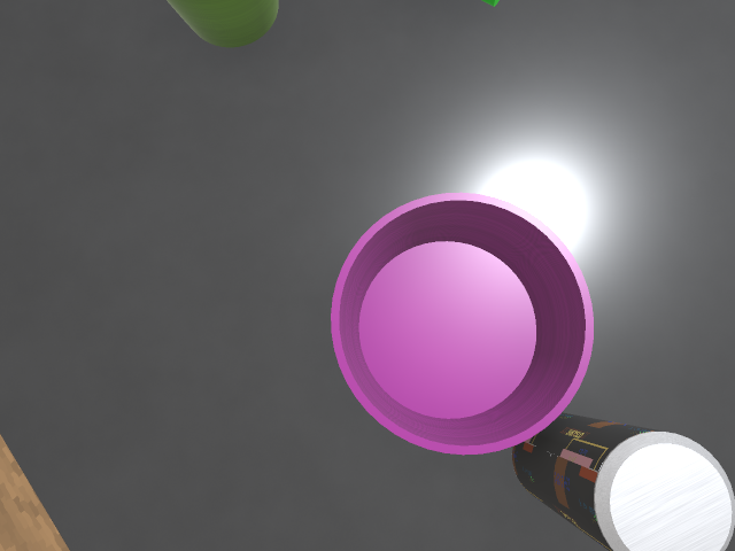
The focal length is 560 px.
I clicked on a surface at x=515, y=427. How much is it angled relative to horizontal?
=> around 81 degrees
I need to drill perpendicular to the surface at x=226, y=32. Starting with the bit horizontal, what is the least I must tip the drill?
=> around 10 degrees
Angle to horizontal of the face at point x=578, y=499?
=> around 90 degrees
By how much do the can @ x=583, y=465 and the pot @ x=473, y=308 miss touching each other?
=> around 0.005 metres
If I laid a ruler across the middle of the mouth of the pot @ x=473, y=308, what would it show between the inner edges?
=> around 0.128 metres
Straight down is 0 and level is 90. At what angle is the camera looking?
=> around 10 degrees
